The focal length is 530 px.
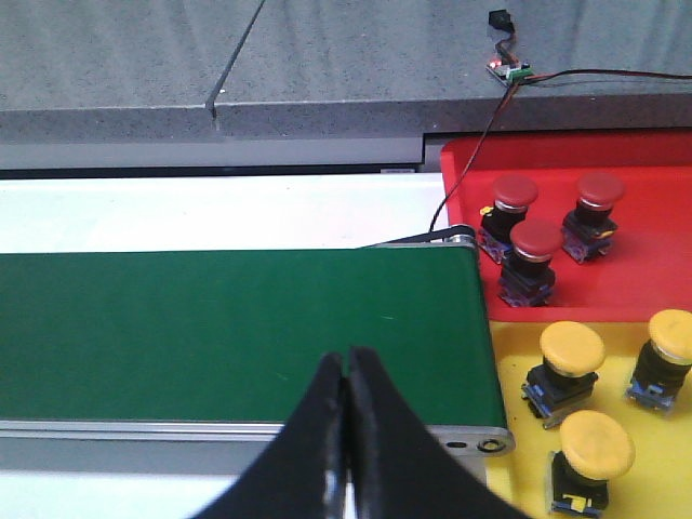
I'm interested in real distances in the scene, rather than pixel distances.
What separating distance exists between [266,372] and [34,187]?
1.496 ft

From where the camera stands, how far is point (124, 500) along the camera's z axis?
0.362 metres

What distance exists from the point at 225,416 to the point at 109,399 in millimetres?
78

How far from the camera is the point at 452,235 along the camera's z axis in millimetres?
420

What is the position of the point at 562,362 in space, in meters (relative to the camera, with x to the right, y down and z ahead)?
(0.128, 0.069, 0.321)

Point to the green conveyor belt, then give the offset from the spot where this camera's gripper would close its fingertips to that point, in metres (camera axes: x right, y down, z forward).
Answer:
(216, 335), offset (-0.092, 0.029, 0.249)

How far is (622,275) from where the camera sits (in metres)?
0.462

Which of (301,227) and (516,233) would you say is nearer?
(516,233)

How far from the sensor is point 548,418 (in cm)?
35.9

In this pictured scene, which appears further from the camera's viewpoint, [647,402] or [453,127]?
[453,127]

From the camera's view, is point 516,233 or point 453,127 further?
point 453,127

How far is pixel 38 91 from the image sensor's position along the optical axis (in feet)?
1.956

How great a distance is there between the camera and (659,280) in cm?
45.5

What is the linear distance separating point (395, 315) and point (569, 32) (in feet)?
1.428

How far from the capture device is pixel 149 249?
53.9cm

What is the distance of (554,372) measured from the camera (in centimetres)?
33.7

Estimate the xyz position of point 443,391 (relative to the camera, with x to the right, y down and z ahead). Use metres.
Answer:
(0.057, 0.087, 0.323)

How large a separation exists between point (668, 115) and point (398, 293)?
342mm
